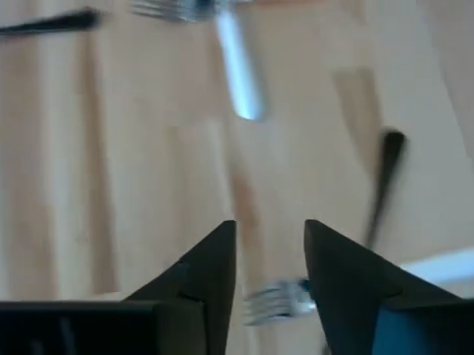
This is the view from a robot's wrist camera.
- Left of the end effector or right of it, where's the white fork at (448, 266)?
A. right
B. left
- A
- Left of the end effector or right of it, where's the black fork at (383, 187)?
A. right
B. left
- A
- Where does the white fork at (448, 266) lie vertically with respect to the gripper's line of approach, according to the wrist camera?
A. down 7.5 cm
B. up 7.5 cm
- A
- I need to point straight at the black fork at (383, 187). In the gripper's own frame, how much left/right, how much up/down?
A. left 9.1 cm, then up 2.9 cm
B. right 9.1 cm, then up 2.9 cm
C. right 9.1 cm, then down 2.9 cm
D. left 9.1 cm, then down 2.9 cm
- C
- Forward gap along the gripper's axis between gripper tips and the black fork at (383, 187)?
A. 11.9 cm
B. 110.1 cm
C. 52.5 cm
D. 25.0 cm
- A
